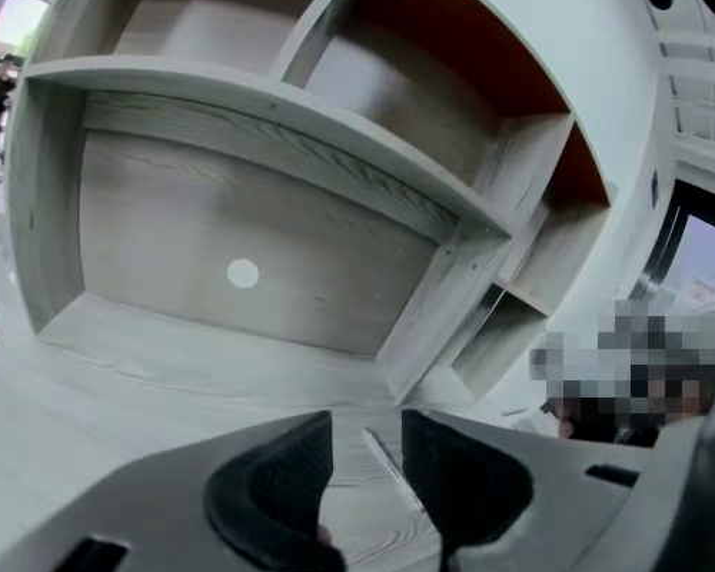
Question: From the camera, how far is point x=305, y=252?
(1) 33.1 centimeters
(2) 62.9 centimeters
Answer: 1

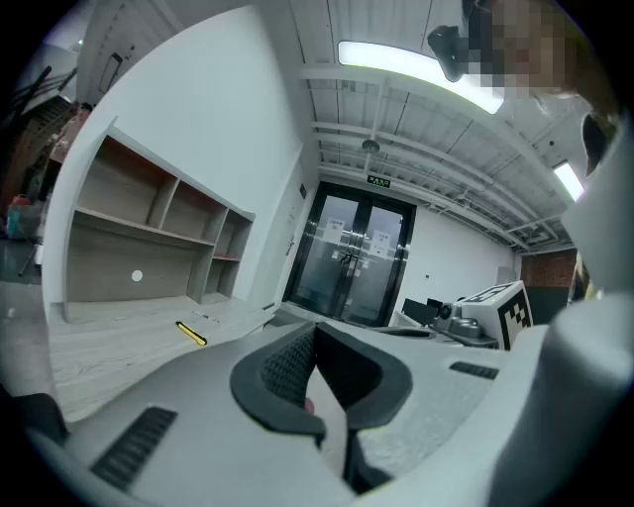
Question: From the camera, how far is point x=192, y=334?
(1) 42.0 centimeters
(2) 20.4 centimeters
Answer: 1

